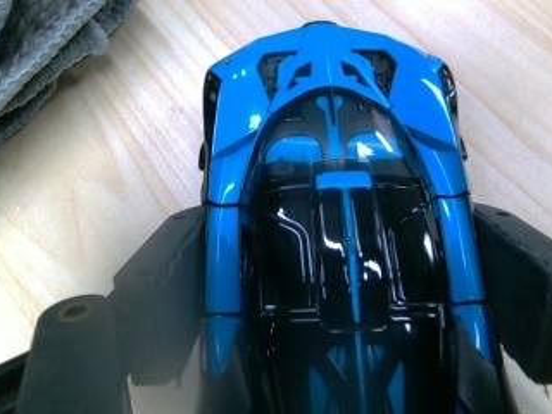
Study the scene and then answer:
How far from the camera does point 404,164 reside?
0.253 ft

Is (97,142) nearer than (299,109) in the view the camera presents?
No

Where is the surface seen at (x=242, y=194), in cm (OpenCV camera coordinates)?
(-0.7, -0.3, 8.0)

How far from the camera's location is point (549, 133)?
11.4 cm

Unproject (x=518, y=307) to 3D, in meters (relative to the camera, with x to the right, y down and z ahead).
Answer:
(0.045, 0.019, 0.066)

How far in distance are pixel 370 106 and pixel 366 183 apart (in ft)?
0.075

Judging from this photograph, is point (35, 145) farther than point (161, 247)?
Yes

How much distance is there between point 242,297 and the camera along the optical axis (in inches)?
2.87

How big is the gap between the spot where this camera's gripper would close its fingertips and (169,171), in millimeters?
53

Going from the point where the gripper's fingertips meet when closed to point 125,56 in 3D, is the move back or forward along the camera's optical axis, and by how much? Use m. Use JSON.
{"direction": "forward", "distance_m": 0.026}

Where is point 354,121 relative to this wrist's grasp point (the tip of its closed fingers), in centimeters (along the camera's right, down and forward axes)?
(0.1, -2.6, -2.8)

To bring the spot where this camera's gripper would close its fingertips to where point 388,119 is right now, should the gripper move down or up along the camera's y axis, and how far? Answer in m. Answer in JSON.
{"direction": "up", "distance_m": 0.026}

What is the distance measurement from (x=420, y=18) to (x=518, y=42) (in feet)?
0.116

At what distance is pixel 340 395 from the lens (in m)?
0.060

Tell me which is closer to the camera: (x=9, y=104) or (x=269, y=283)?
(x=269, y=283)

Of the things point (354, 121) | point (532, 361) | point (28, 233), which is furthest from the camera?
point (28, 233)

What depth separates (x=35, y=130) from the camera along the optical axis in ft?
0.426

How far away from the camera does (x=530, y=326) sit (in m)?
0.063

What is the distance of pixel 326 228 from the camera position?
6.9 cm

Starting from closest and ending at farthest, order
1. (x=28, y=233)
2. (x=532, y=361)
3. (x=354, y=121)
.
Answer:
(x=532, y=361), (x=354, y=121), (x=28, y=233)

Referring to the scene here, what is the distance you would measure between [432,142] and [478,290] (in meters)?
0.032

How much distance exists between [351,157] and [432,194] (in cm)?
1.8

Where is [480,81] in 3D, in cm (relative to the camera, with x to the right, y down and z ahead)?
(6.9, -4.2, 12.2)

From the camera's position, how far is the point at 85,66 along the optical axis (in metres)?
0.138

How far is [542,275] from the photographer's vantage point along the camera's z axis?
0.060 metres

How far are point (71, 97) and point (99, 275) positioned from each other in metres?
0.064
